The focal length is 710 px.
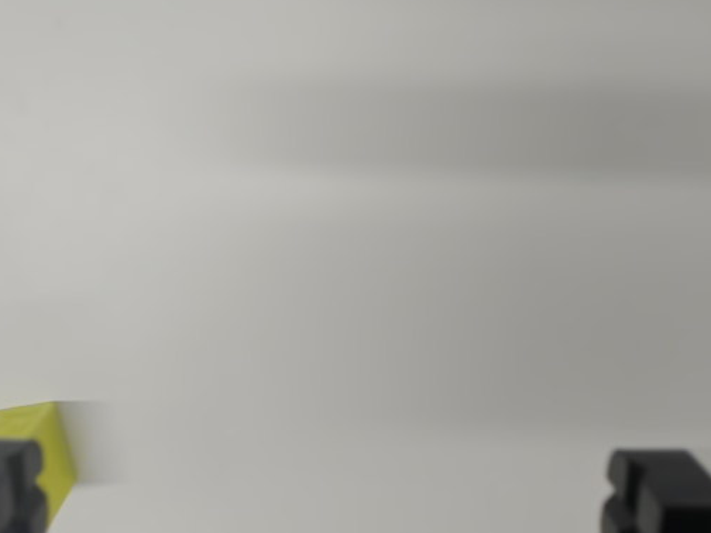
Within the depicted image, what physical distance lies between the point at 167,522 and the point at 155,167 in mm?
213

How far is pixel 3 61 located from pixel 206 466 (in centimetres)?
25.1

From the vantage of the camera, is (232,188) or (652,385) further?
(652,385)

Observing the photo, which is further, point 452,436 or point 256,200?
point 452,436

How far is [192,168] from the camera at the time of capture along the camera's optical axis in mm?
388

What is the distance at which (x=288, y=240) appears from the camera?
39.9cm

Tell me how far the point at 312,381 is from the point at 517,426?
4.91 inches

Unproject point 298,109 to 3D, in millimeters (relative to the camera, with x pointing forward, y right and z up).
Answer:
(385, -31, 85)

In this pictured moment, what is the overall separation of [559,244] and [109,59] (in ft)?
0.869

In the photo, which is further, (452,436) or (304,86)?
(452,436)

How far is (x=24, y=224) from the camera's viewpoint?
0.389 meters

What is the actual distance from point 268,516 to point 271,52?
270mm

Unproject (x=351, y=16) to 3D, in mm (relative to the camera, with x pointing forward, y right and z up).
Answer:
(378, -2, 131)

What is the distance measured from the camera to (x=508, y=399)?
16.70 inches

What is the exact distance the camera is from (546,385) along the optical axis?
424 millimetres

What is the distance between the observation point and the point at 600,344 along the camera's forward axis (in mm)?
421

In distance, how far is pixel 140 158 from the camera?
0.386 m

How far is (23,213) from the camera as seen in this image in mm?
388

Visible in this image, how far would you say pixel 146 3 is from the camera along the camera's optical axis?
14.61 inches

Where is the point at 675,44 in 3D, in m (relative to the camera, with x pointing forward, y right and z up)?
(0.390, 0.170, 0.118)

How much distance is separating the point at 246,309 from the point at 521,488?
19.8cm
